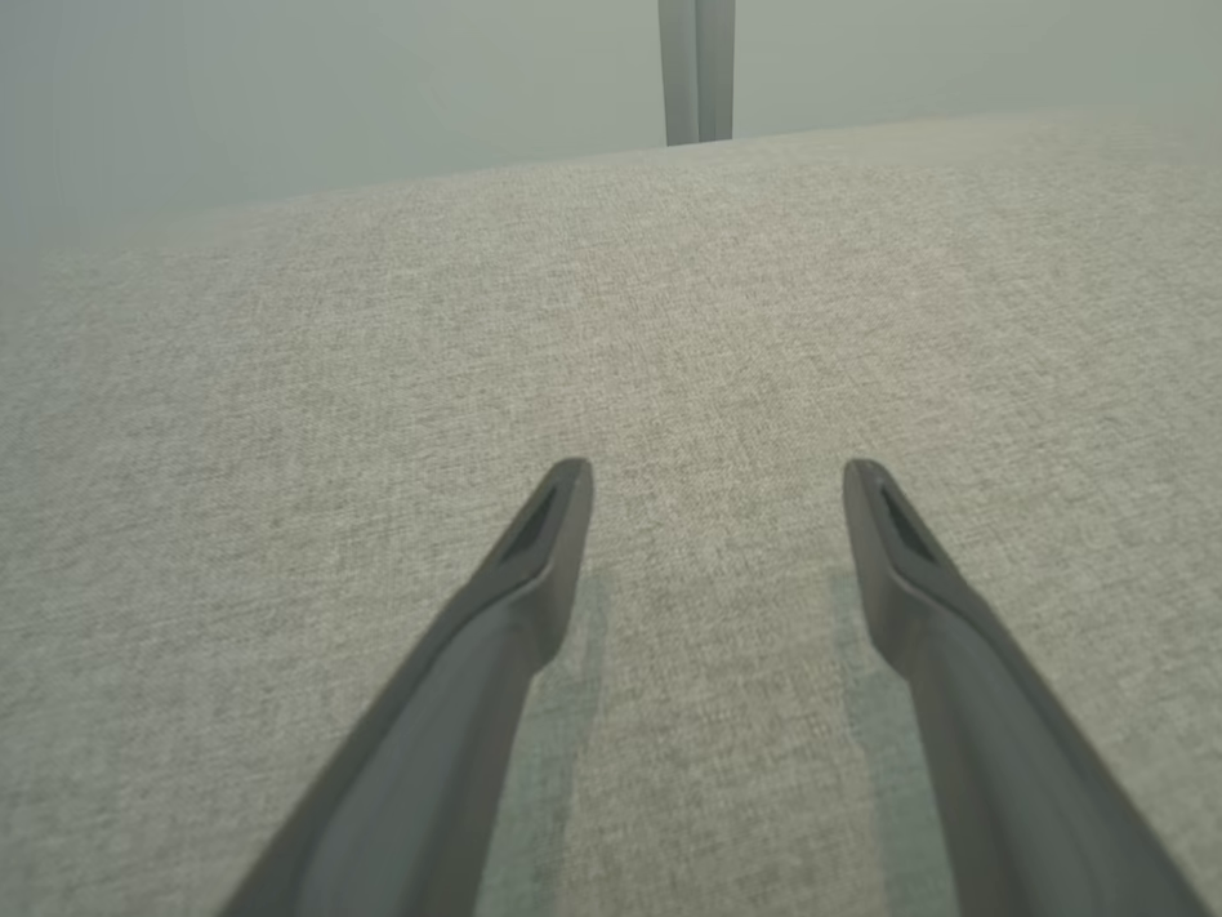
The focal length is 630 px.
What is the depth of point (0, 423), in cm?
15.5
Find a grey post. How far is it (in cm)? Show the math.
Pixel: (696, 70)
Opposite edges: (661, 72), (734, 72)
Size in pixels = 734 - 661 = 73 px
Physical size ~ 7.0 cm
Distance from the camera = focal length * physical size / size in pixels = 630 * 7.0 / 73 = 60.4 cm
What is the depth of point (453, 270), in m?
0.20
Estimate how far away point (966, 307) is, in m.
0.18
